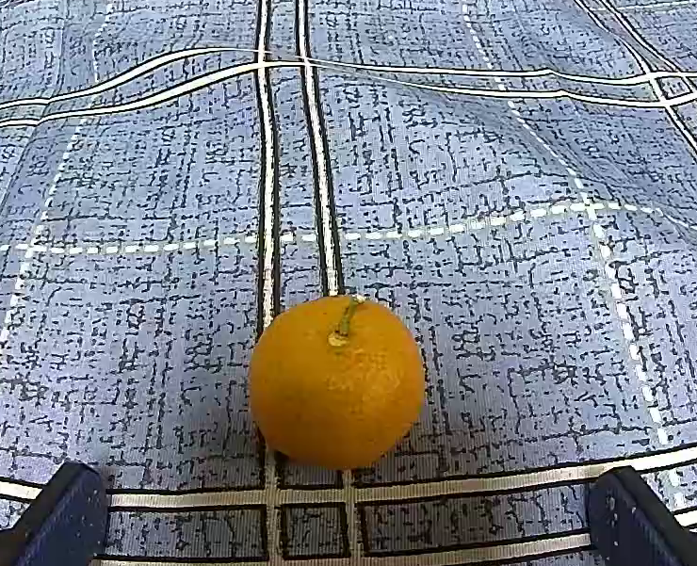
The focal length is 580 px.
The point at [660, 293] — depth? 5.2 in
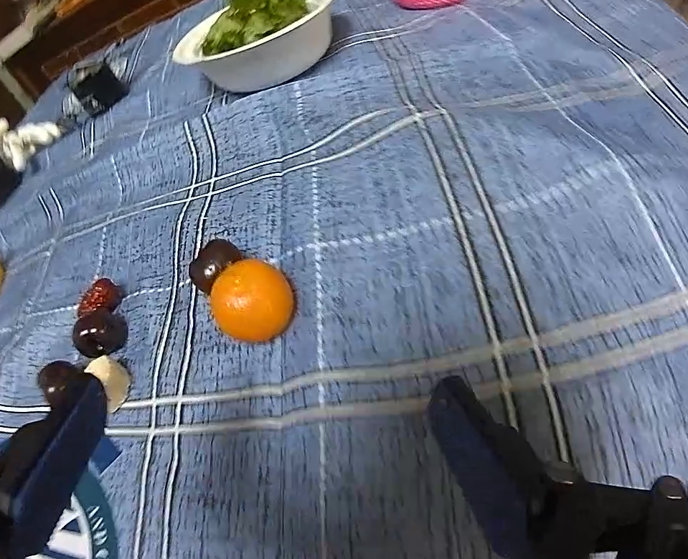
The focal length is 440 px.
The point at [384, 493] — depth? 5.6 in
